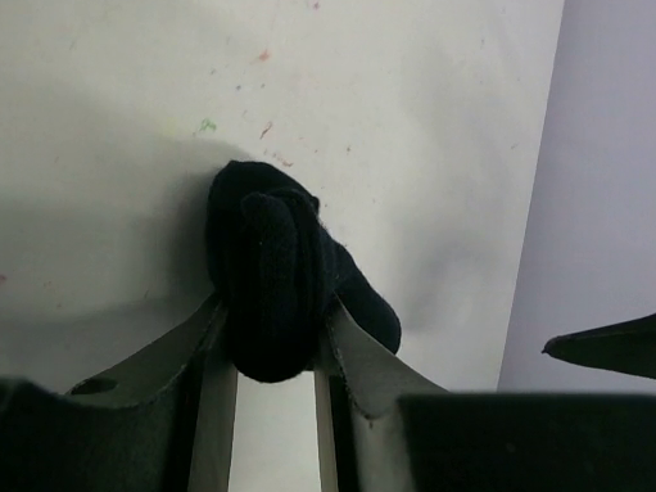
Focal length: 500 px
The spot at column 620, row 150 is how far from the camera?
60.6 cm or so.

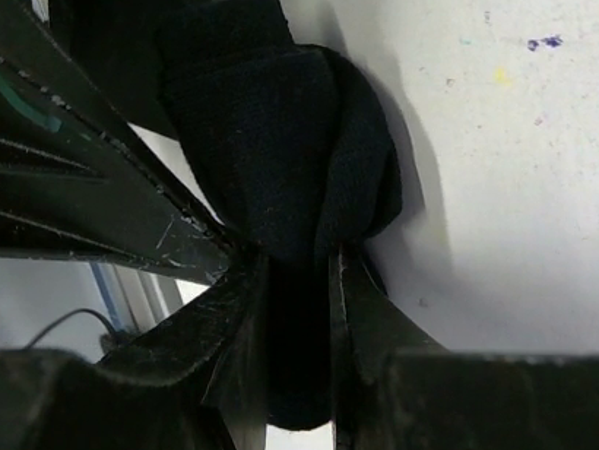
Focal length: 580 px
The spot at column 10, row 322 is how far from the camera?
56.2 cm or so.

